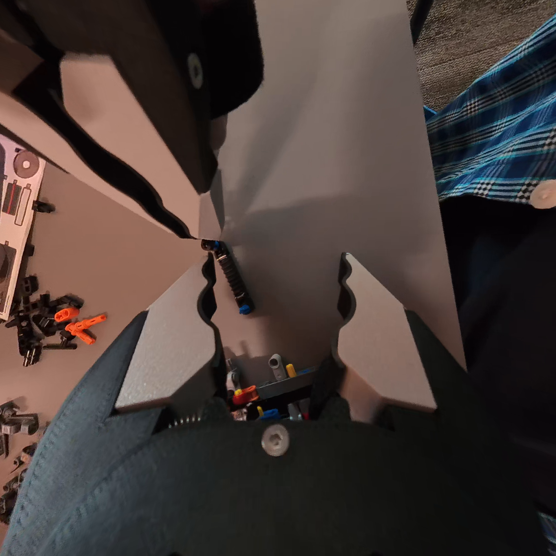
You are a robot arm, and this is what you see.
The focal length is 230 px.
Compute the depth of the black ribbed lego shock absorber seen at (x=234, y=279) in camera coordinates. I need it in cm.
About 15.8 cm.

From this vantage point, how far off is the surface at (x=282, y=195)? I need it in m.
The depth is 0.157 m.

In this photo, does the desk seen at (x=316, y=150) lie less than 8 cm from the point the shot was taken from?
No

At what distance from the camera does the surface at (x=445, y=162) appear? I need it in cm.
Its depth is about 19.4 cm.

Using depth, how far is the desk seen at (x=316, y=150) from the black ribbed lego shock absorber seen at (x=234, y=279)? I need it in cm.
The distance is about 10.0 cm.

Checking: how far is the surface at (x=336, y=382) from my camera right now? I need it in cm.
Looks like 7.5 cm.

